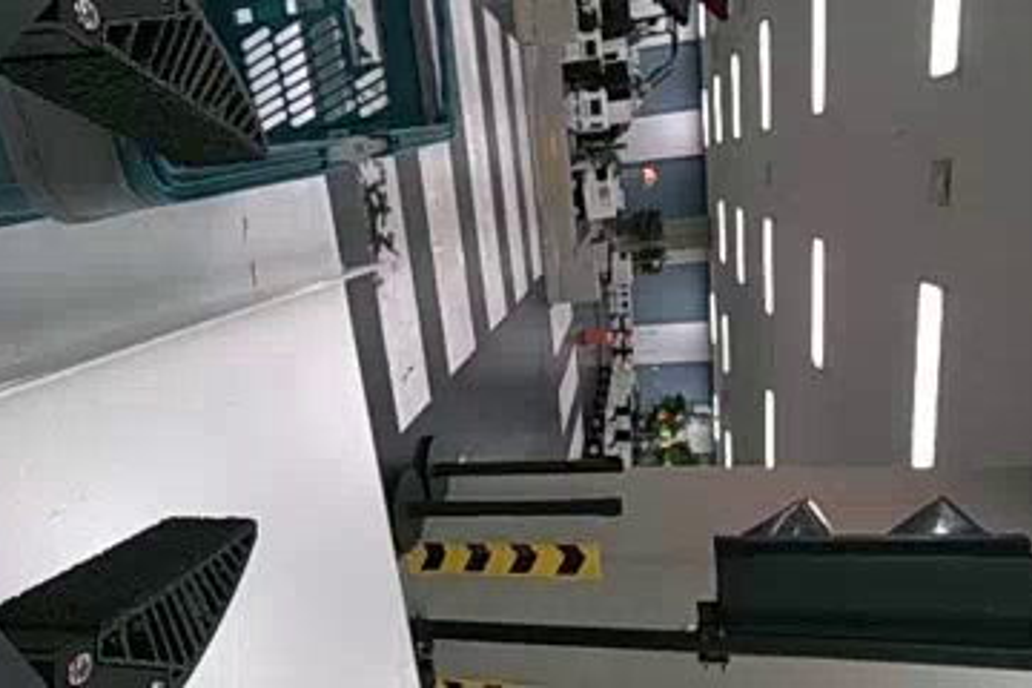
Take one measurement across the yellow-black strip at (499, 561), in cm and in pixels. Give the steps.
Physical size ≈ 77.0 cm
Edge pixels: (411, 561), (600, 561)
Size in pixels = 600 - 411 = 189 px
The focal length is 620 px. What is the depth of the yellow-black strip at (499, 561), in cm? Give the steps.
Distance = focal length × physical size / size in pixels = 620 × 77.0 / 189 = 252.6 cm
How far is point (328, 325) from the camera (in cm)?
56.4
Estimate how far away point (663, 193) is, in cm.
1197.3
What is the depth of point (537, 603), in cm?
248.9
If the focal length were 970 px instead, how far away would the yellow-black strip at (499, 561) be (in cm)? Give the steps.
Distance = focal length × physical size / size in pixels = 970 × 77.0 / 189 = 395.2 cm
